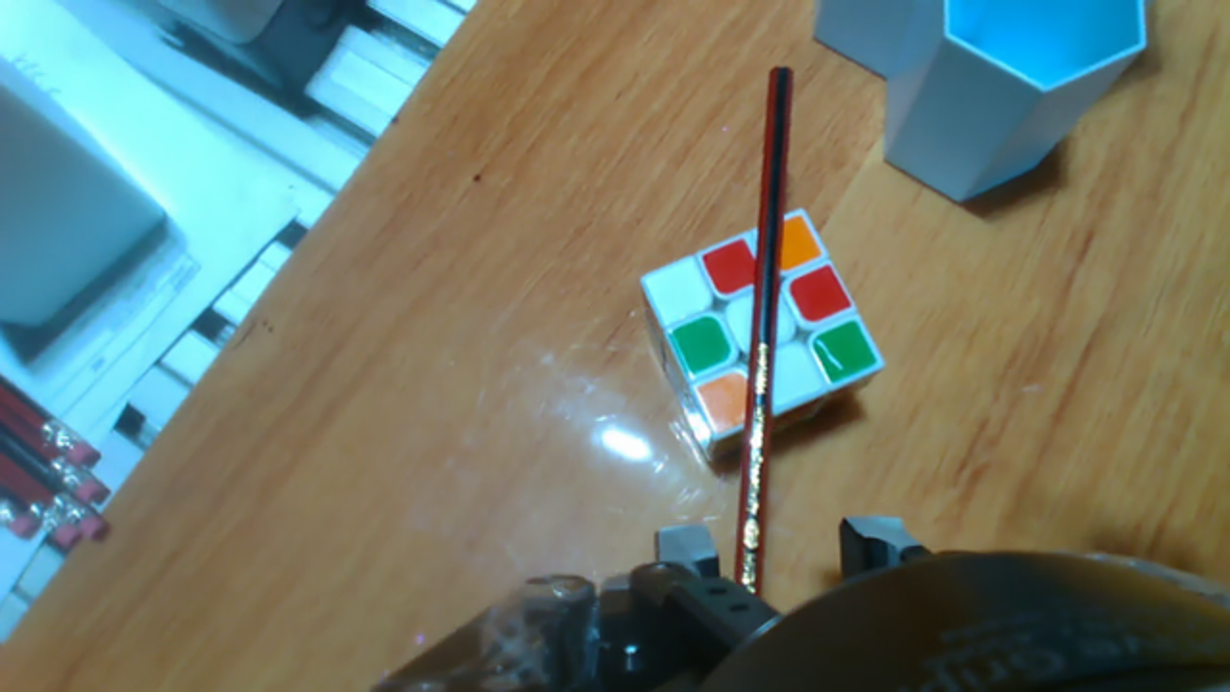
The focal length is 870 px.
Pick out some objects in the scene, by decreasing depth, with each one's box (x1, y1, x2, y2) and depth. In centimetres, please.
1. dark red pencil: [0, 377, 100, 467]; 31.4 cm
2. dark red pencil: [0, 482, 40, 538]; 30.8 cm
3. white plastic container: [0, 60, 163, 327]; 29.9 cm
4. light blue hexagonal cup: [884, 0, 1147, 202]; 25.9 cm
5. rubik's cube: [642, 210, 884, 459]; 25.8 cm

